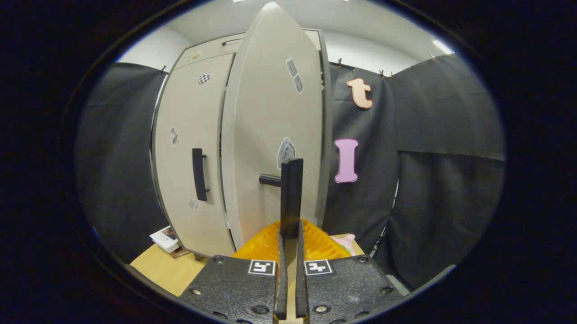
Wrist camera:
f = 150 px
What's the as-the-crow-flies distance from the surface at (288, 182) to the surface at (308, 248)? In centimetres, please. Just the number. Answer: 5.5
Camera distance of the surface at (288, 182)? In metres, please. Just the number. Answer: 0.097
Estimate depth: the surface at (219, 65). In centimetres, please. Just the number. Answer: 10.4
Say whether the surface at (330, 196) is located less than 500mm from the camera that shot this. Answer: Yes
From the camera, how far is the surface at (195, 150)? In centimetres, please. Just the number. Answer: 10.7
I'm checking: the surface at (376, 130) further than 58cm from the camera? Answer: No
